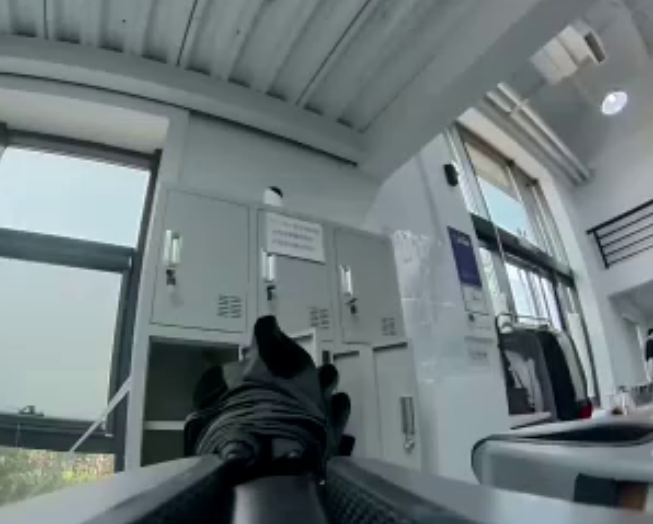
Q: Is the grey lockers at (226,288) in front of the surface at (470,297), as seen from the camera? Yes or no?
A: yes
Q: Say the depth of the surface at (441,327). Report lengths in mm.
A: 1977 millimeters
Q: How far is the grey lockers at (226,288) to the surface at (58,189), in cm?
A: 128.7 centimeters
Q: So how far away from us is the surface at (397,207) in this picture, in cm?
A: 222.0 centimeters
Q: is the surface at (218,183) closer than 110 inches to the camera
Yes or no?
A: yes
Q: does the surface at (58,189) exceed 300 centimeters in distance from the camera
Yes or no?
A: no
